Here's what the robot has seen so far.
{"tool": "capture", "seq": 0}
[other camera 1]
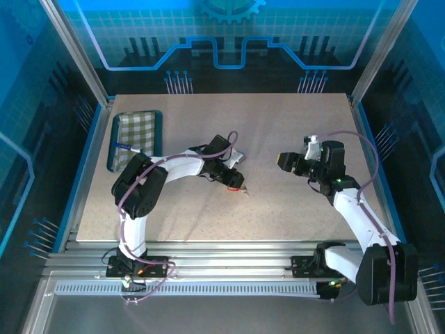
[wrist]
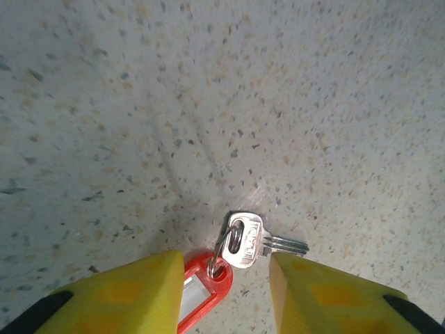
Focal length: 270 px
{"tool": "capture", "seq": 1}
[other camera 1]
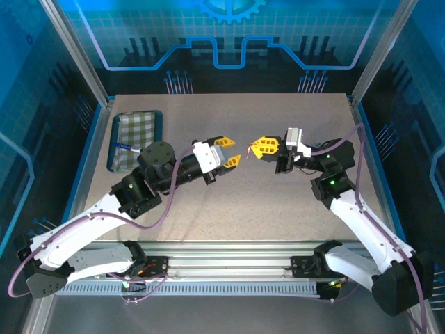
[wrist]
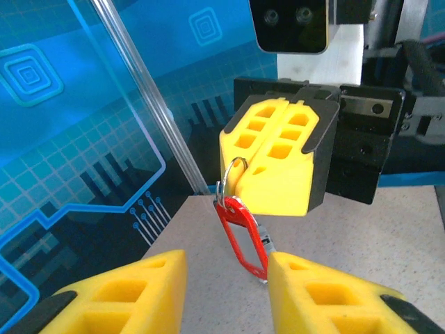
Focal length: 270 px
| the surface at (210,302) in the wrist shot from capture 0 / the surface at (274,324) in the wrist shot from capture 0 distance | 44 mm |
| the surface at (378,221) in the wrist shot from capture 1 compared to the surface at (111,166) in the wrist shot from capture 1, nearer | the surface at (378,221) in the wrist shot from capture 1 |
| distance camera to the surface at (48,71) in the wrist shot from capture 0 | 88 mm |
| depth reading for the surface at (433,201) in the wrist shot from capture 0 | 201 mm |
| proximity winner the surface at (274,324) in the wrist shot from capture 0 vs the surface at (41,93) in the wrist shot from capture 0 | the surface at (41,93) in the wrist shot from capture 0 |
